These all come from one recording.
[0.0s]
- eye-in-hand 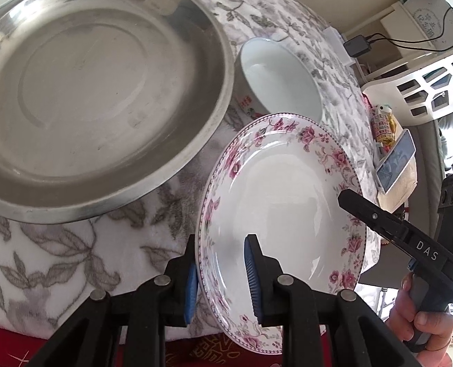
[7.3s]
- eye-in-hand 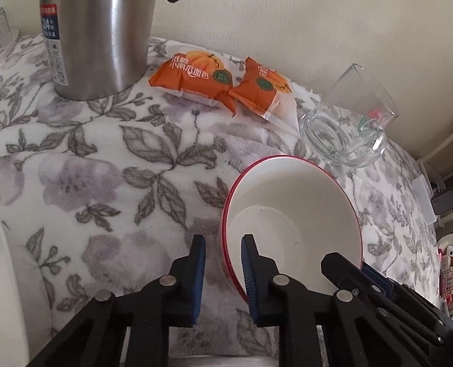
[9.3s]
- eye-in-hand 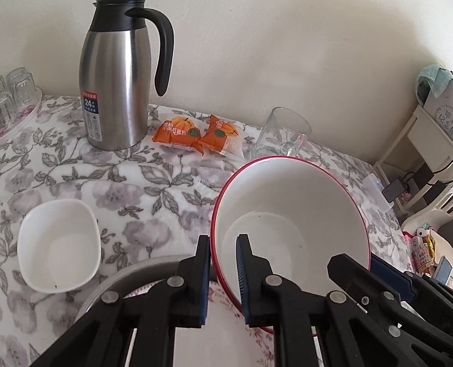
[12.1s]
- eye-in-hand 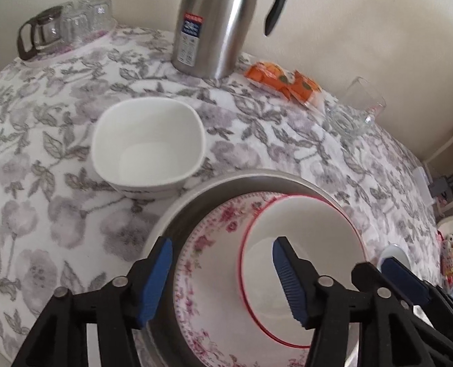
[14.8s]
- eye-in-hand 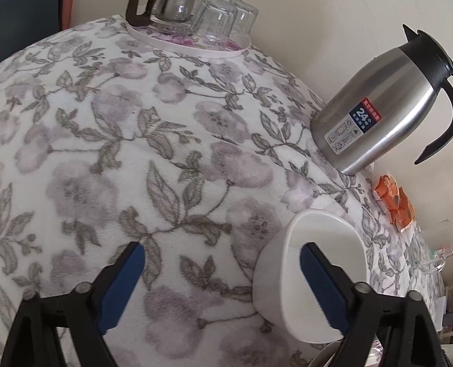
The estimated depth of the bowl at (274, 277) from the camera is 130 millimetres.
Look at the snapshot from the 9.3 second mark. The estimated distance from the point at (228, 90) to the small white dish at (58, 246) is 469 millimetres.
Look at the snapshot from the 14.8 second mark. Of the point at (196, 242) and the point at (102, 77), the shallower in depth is the point at (196, 242).
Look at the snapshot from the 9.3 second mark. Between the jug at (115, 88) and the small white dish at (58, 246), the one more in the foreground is the small white dish.
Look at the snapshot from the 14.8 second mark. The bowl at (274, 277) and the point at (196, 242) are 76 millimetres apart.
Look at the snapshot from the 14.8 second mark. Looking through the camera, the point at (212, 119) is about 252 millimetres away.
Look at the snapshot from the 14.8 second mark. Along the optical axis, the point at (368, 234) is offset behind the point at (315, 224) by 87 millimetres.
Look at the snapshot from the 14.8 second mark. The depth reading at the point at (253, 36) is 423 millimetres.
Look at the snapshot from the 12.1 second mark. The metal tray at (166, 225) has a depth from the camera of 158 millimetres.
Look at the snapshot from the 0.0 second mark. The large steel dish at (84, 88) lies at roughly 120 millimetres from the camera.
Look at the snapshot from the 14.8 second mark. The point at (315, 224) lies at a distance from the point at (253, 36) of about 468 millimetres.
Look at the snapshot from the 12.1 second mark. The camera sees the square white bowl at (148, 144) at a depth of 252 millimetres.
